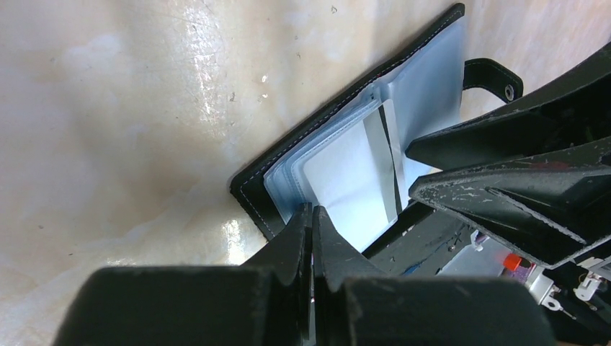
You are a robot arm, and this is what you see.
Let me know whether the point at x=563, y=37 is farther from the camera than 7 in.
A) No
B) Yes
B) Yes
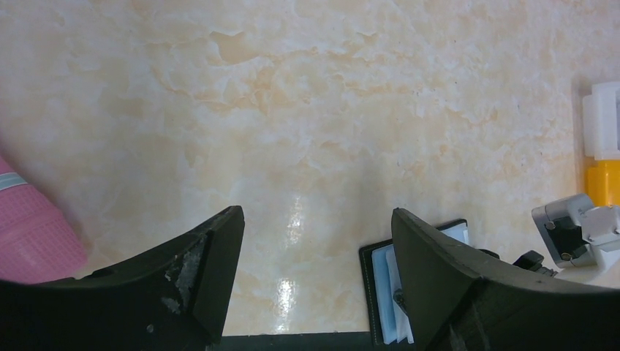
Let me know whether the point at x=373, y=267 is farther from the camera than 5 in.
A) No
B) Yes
B) Yes
